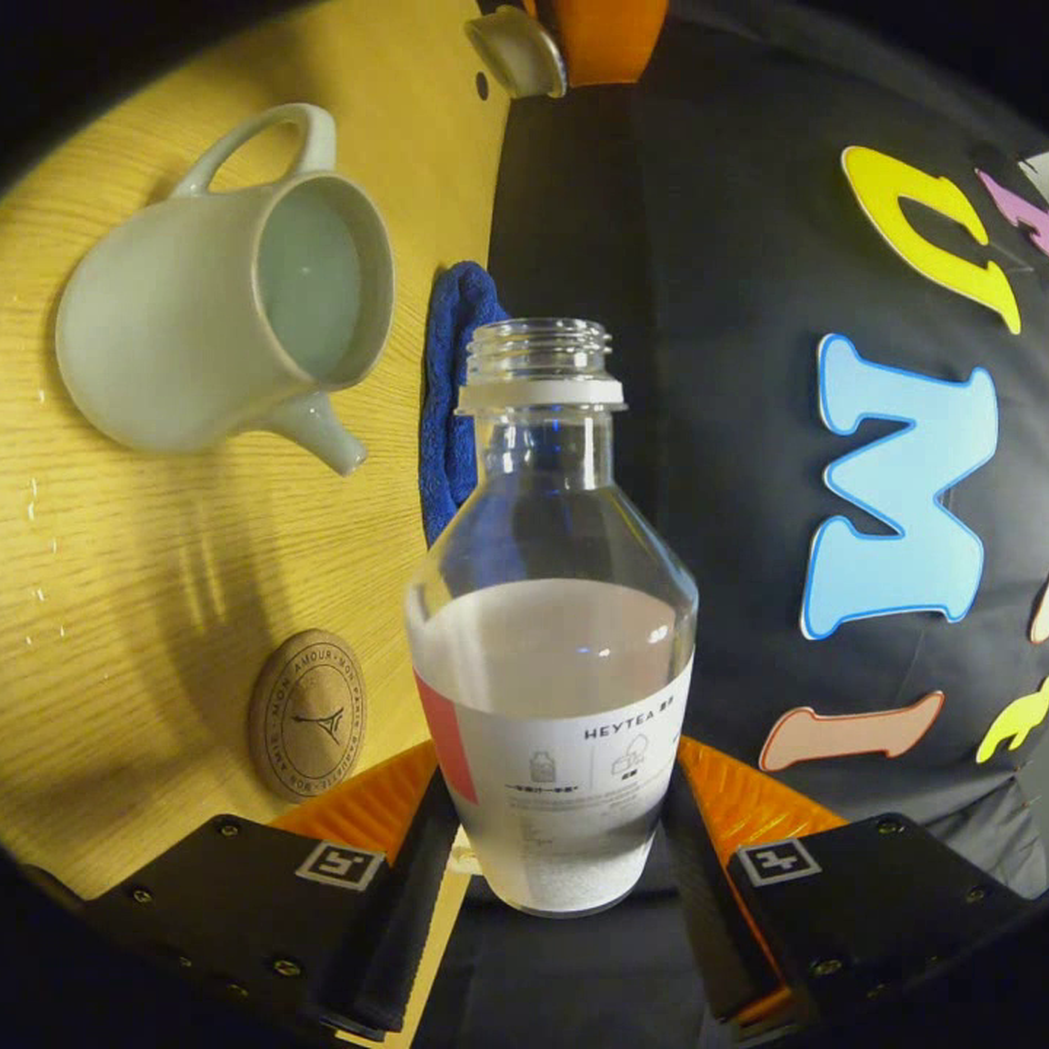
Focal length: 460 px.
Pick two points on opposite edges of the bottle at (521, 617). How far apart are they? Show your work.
True size ≈ 5.5 cm
Edges: (407, 617), (695, 617)
Apparent size = 695 − 407 = 288 px
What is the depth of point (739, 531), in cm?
42.0
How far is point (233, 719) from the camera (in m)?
0.124
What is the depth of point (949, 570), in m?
0.424
